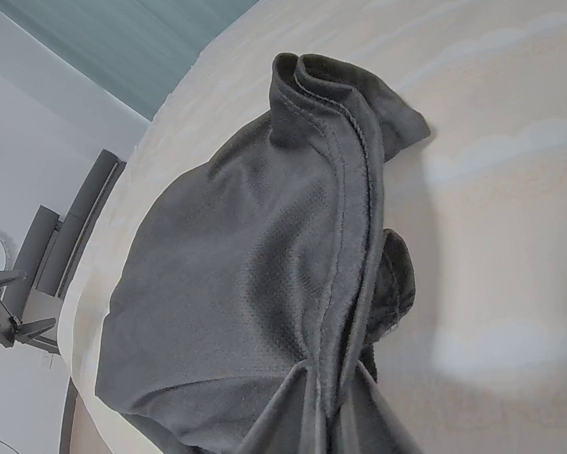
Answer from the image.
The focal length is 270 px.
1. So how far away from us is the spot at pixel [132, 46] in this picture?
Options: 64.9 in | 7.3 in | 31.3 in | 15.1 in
64.9 in
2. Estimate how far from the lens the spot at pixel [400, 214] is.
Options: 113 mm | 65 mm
113 mm
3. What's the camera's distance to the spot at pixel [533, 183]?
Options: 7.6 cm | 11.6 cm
7.6 cm
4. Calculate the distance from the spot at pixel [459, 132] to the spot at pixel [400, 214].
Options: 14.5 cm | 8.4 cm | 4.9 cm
4.9 cm
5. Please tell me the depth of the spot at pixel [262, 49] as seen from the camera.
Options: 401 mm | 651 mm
401 mm
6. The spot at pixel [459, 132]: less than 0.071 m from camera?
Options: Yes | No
No
